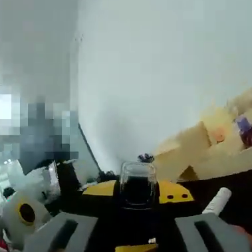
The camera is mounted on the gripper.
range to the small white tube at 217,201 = 18 centimeters
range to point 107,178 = 156 centimeters
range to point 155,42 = 54 centimeters
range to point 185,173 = 40 centimeters
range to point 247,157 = 21 centimeters
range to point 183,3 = 34 centimeters
